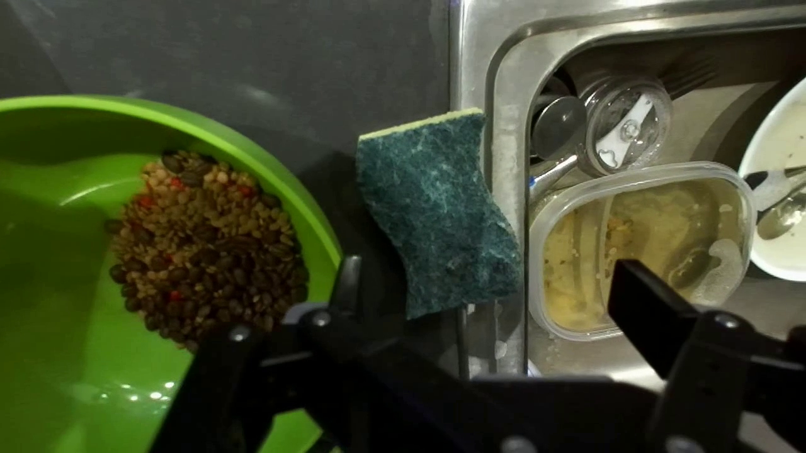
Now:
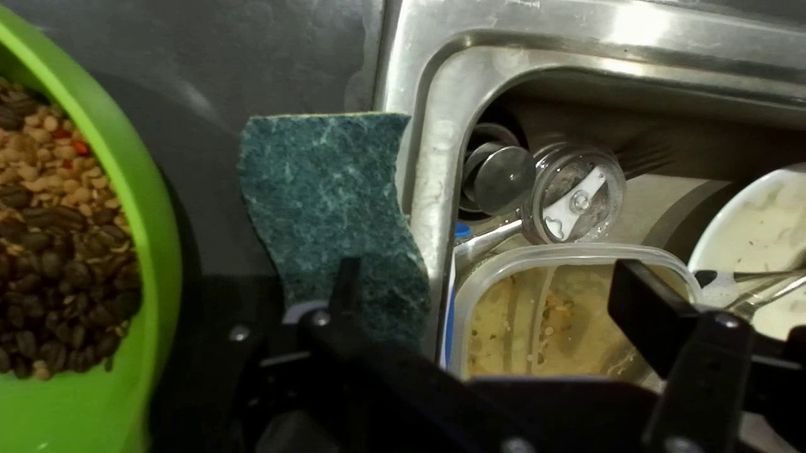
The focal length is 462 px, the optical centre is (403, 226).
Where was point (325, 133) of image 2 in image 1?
[420, 141]
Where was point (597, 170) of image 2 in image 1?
[643, 97]
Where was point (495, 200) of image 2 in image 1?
[551, 144]
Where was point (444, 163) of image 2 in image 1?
[514, 140]
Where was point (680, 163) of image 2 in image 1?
[725, 74]
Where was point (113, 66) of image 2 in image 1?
[246, 117]
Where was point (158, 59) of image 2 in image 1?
[278, 104]
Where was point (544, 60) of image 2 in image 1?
[591, 34]
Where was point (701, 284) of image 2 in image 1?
[752, 186]
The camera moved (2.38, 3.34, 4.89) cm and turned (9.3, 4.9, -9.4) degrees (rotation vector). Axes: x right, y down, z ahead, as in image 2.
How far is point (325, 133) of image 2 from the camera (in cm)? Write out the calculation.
Same point in image 1: (420, 141)
Lens distortion: small
Corrected for the turn = (420, 141) rotated by (-9.3, -4.9, 9.4) degrees = (388, 217)
Shift in y = 217 - 133 = 84 px
Pixels from centre = 217 - 226 = -9 px
Depth = (focal length * move down - pixels from centre * move ahead) / shift = (462 * 3.34 - (-9) * 4.89) / 84 = (1543.08 - (-44.01)) / 84 = 1587.09 / 84 = 18.9 cm
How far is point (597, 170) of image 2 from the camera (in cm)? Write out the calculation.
Same point in image 1: (643, 97)
Lens distortion: small
Corrected for the turn = (643, 97) rotated by (-9.3, -4.9, 9.4) degrees = (600, 213)
Shift in y = 213 - 170 = 43 px
Pixels from centre = 213 - 226 = -13 px
Depth = (focal length * move down - pixels from centre * move ahead) / shift = (462 * 3.34 - (-13) * 4.89) / 43 = (1543.08 - (-63.57)) / 43 = 1606.65 / 43 = 37.4 cm
